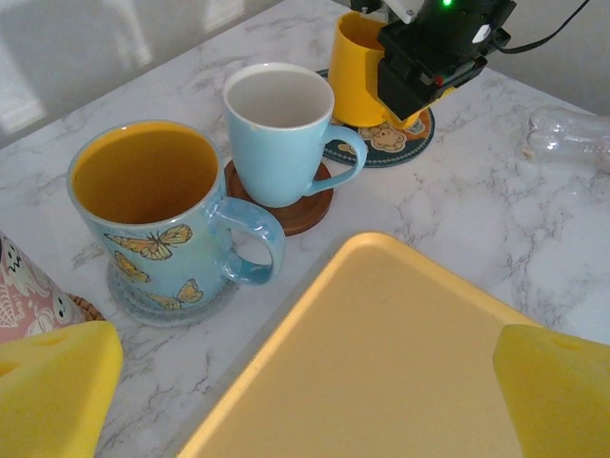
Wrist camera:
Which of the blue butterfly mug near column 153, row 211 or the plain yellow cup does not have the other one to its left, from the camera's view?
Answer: the blue butterfly mug
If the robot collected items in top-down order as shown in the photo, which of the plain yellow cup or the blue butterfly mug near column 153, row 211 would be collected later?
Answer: the blue butterfly mug
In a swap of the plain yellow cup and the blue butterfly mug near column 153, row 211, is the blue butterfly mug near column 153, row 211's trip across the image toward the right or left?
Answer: right
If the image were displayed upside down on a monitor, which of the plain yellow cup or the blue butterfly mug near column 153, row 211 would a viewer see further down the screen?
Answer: the plain yellow cup
